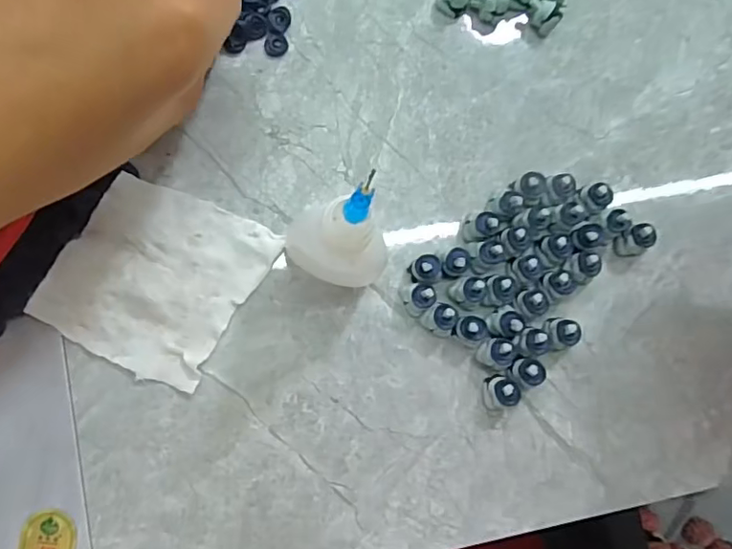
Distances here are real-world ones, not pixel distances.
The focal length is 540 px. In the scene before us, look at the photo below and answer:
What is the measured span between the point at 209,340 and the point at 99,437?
52 mm

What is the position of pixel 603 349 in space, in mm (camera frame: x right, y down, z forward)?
(89, 29, 218)

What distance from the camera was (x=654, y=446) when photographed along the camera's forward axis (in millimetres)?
217

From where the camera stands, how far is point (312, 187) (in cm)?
20.9

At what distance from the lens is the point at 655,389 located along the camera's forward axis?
0.220 metres

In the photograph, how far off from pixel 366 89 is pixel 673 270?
0.141m

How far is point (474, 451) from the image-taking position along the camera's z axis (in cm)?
20.5

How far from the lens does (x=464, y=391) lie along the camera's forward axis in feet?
0.683

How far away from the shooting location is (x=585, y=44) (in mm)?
235

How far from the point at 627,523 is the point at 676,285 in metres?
0.191

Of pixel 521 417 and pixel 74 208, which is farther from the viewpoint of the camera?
pixel 521 417

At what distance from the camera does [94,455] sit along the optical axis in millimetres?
184

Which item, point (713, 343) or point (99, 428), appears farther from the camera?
point (713, 343)

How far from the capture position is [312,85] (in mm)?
215

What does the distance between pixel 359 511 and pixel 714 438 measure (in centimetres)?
13.7

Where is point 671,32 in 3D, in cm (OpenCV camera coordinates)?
(12.8, -10.3, 24.3)

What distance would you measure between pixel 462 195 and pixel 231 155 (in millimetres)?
92

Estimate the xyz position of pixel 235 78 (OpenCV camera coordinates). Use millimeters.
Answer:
(-52, -78, 211)

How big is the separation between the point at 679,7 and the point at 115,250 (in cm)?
25.5

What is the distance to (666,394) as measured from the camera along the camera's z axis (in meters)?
0.220

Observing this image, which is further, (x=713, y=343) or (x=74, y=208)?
(x=713, y=343)
